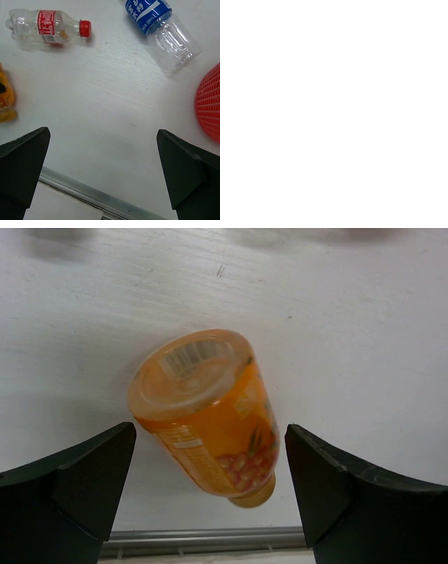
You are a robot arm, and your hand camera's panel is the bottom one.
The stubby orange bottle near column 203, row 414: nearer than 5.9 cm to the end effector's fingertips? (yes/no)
Yes.
